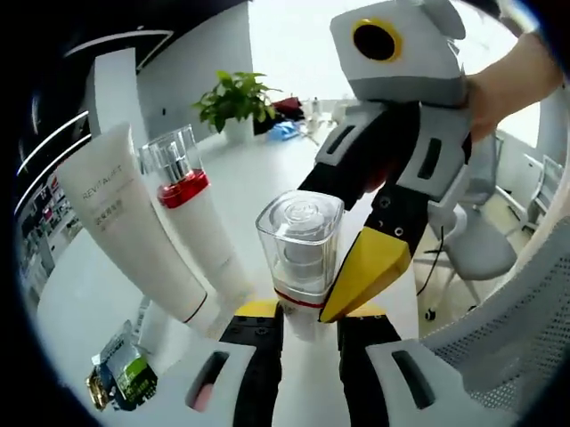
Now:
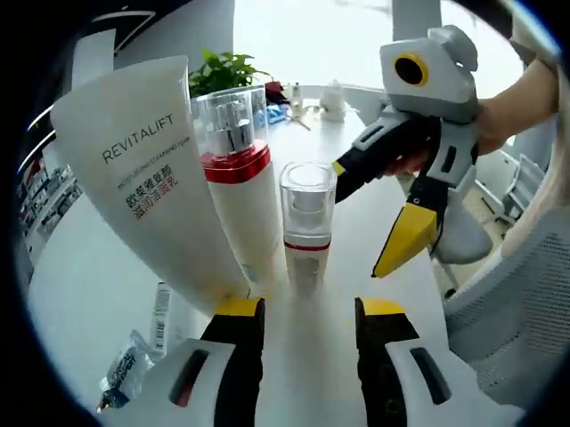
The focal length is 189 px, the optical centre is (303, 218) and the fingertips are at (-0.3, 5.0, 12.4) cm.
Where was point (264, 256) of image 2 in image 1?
[217, 265]
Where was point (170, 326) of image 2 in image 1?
[147, 317]
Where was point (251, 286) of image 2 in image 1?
[208, 291]
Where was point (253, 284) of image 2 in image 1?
[211, 290]
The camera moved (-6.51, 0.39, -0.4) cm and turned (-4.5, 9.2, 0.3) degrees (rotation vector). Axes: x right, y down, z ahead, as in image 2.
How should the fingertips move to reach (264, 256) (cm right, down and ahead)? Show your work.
In image 1: (217, 265)
Lens distortion: too large to triangulate
Depth by eye ≈ 13.6 cm
Right of the camera = (x − centre x) × depth / focal length = (264 − 303) × 13.6 / 189 = -2.8 cm
Down from the camera = (y − centre y) × depth / focal length = (256 − 218) × 13.6 / 189 = 2.7 cm
From the fingertips = (right, down, depth) − fingertips = (-2.8, 2.7, 13.6) − (-0.3, 5.0, 12.4) = (-2.5, -2.3, 1.2) cm
Between the fingers? no
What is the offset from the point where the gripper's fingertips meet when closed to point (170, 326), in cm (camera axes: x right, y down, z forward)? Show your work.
In image 1: (147, 317)
Lens distortion: too large to triangulate
Depth by eye ≈ 11.0 cm
Right of the camera ≈ -11.3 cm
Down from the camera ≈ 9.2 cm
From the fingertips = (right, down, depth) − fingertips = (-11.3, 9.2, 11.0) − (-0.3, 5.0, 12.4) = (-11.0, 4.2, -1.4) cm
Between the fingers? no
